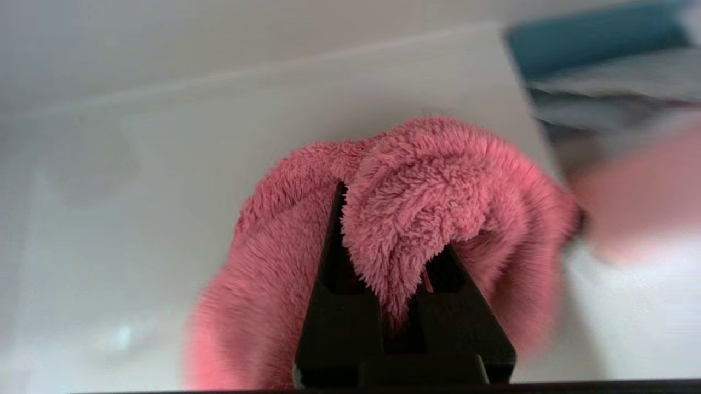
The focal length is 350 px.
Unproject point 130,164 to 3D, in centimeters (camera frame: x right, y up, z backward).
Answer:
(-10.7, 1.6, -16.8)

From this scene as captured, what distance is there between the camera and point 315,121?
0.17m

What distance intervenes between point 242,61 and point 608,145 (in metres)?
0.17

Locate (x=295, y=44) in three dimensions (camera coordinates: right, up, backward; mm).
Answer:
(-28, 76, -174)

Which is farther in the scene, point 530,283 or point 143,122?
point 143,122

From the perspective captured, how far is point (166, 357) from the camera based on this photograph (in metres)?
0.15

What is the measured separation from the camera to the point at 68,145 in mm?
171

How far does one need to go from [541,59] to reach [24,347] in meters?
0.28

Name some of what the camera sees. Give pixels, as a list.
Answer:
- towel (438, 174)

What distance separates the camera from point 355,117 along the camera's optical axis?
172mm

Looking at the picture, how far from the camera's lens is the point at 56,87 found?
0.546 ft

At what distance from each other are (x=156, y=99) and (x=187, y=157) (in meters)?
0.04

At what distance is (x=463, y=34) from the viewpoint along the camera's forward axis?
184mm

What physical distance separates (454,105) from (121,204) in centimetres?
16.6

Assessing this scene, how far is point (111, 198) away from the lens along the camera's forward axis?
16.4 centimetres

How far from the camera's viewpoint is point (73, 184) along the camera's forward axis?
0.546 ft

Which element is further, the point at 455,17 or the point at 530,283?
the point at 455,17
